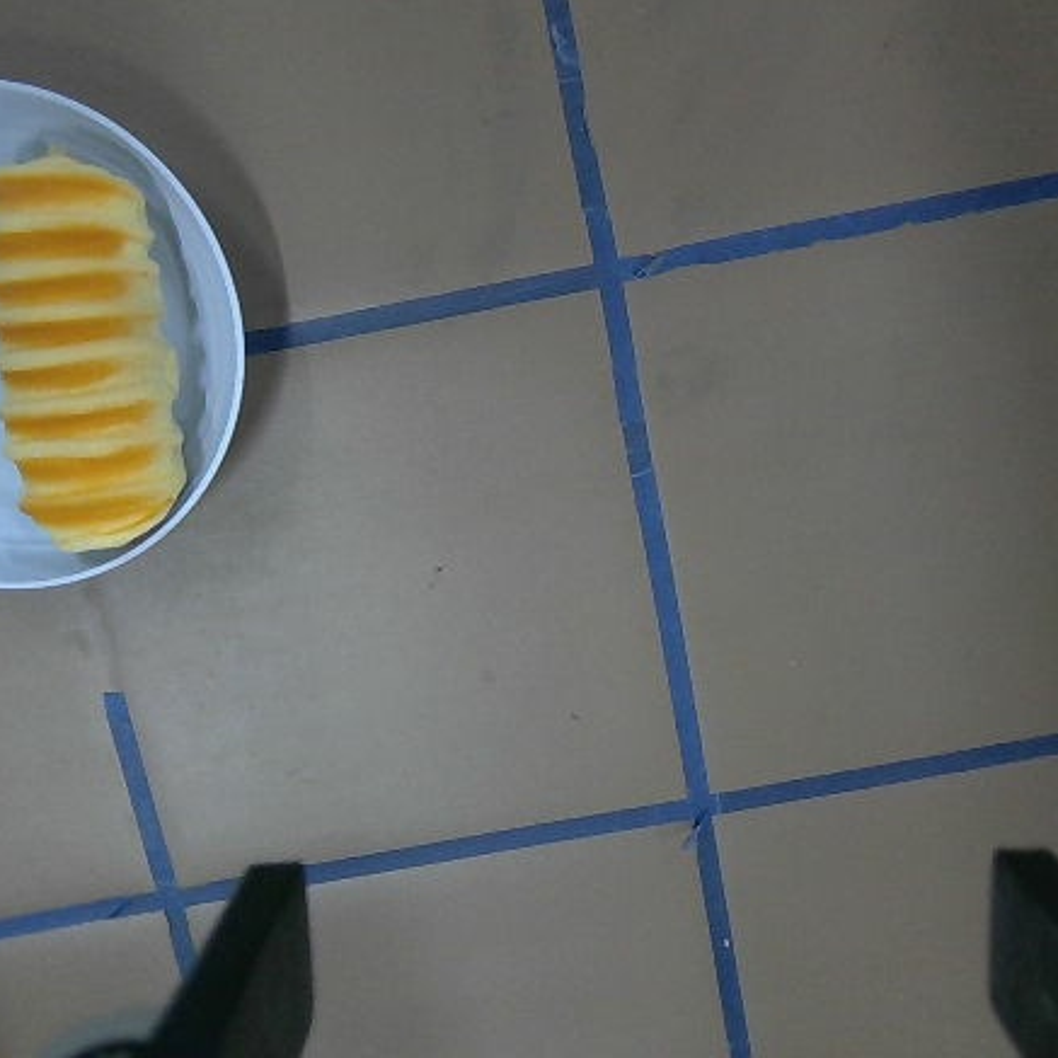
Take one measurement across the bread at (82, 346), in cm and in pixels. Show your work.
Physical size ≈ 15.0 cm
Edge pixels: (55, 156), (111, 547)
Size in the image = √((111 - 55)² + (547 - 156)²) = 395 px
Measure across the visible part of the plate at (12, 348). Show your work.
Physical size ≈ 19.8 cm
Edge pixels: (12, 83), (12, 587)
Size in the image = 587 - 83 = 504 px
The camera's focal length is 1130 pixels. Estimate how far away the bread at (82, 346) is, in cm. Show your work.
Depth = focal length · physical size / size in the image = 1130 · 15.0 / 395 = 42.9 cm
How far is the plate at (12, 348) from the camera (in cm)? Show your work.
Depth = focal length · physical size / size in the image = 1130 · 19.8 / 504 = 44.4 cm
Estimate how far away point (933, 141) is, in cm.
45.0
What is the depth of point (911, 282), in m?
0.461
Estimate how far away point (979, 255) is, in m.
0.459
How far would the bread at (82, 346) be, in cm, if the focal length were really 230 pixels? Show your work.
Depth = focal length · physical size / size in the image = 230 · 15.0 / 395 = 8.7 cm
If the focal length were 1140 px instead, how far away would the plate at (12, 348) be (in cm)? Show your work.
Depth = focal length · physical size / size in the image = 1140 · 19.8 / 504 = 44.8 cm
